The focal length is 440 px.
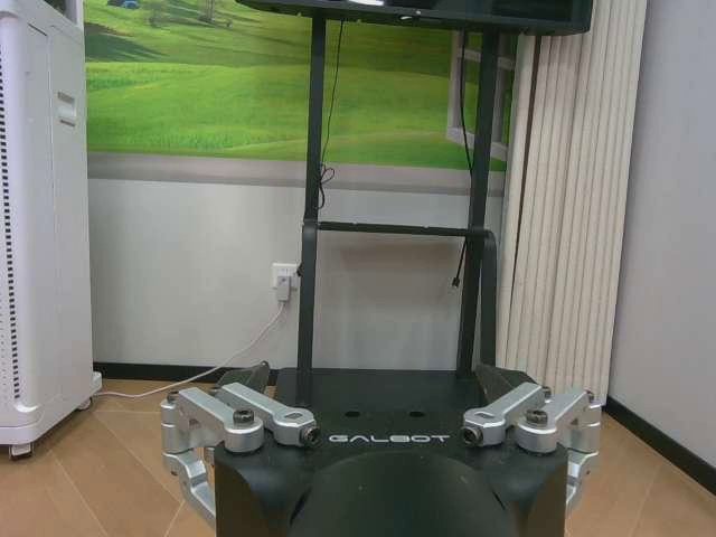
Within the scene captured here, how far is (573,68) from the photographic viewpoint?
1297 mm

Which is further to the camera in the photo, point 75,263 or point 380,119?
point 380,119

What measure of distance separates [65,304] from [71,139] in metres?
0.421

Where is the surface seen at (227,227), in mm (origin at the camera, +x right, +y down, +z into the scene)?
(-419, -147, 1464)

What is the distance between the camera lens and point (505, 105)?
141.9cm

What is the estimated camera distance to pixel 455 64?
141.1 centimetres

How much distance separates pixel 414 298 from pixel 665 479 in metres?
0.833

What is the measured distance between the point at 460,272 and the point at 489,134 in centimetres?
45.1

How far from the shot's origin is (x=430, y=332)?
153.6 cm

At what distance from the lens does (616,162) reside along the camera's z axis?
4.358 feet

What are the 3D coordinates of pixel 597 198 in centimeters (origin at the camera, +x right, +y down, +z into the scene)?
(75.3, -22.5, 134.0)

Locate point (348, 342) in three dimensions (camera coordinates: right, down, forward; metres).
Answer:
(-0.016, 0.249, 1.530)

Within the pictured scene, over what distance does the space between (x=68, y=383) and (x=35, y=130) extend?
0.636 m

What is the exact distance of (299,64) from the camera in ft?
4.581

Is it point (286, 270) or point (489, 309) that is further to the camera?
point (286, 270)

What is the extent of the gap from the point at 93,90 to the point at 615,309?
1.823m

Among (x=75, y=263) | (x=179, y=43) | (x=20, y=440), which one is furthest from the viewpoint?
(x=179, y=43)

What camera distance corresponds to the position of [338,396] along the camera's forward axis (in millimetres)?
1279

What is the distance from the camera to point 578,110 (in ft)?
4.297

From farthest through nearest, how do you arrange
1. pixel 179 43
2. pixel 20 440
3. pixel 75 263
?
pixel 179 43, pixel 75 263, pixel 20 440

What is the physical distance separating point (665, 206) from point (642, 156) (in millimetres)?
190

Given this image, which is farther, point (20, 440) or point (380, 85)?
point (380, 85)

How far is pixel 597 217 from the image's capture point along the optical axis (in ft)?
4.418
